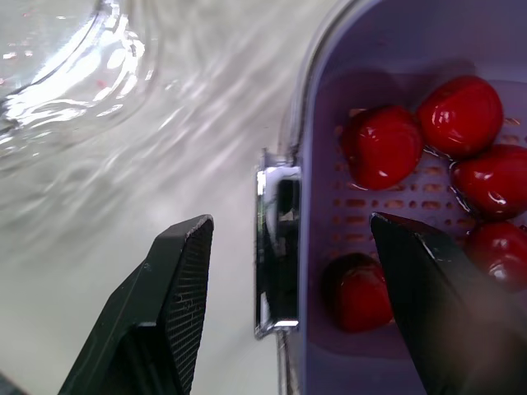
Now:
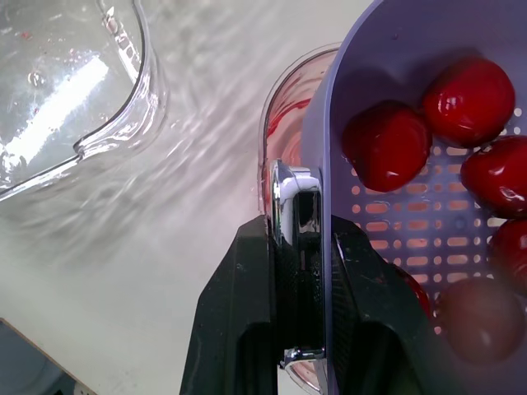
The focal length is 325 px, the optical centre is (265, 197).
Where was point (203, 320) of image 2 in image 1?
on the gripper
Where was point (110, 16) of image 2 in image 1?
out of view
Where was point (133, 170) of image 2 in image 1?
[115, 145]
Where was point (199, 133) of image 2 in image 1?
[203, 99]
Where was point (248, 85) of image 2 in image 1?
[271, 36]
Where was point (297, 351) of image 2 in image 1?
on the gripper
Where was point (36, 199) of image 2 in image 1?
out of view
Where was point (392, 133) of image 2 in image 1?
moved
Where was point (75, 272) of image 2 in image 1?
[38, 274]
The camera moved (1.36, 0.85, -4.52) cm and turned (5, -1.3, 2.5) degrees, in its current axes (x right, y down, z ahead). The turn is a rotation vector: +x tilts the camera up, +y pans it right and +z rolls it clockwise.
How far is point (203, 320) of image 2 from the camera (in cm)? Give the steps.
Same point in image 1: it moves with the camera, so can't triangulate
Estimated depth ≈ 6.0 cm
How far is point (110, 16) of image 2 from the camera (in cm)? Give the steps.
Same point in image 1: out of view, so can't triangulate
Estimated depth ≈ 19.5 cm
